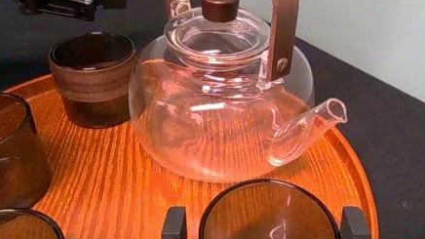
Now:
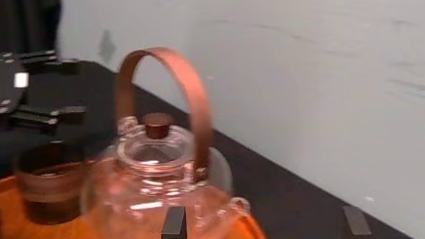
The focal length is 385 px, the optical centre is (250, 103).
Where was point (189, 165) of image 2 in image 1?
[264, 55]
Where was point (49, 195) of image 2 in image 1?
[91, 94]
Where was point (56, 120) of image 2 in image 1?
[91, 0]
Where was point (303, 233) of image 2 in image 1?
[398, 150]
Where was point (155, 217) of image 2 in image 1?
[220, 121]
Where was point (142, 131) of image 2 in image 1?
[199, 15]
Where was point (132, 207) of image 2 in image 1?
[190, 108]
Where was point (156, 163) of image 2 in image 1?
[220, 53]
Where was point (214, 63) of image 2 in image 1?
out of view
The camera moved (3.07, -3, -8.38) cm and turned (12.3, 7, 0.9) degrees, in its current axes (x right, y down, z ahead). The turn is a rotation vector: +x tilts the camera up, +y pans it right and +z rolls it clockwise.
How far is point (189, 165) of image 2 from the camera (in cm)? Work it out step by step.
Match in image 1: (264, 55)
Lens distortion: small
With the camera's turn undone = (264, 55) rotated by (-12.3, -7, -0.9) degrees = (217, 138)
Disparity in x = 217 − 189 = 28 px
Pixels from centre = 217 − 250 = -33 px
Depth = (focal length × move right − pixels from centre × move ahead) / disparity = (385 × 3.07 − (-33) × (-8.38)) / 28 = (1181.95 − 276.54) / 28 = 905.41 / 28 = 32.3 cm
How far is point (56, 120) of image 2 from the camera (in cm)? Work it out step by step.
Match in image 1: (91, 0)
Lens distortion: small
With the camera's turn undone = (91, 0) rotated by (-12.3, -7, -0.9) degrees = (38, 84)
Disparity in y = 84 − 120 = -36 px
Pixels from centre = 84 − 103 = -19 px
Depth = (focal length × move down − pixels from centre × move ahead) / disparity = (385 × (-3) − (-19) × (-8.38)) / (-36) = (-1155 − 159.22) / (-36) = -1314.22 / (-36) = 36.5 cm
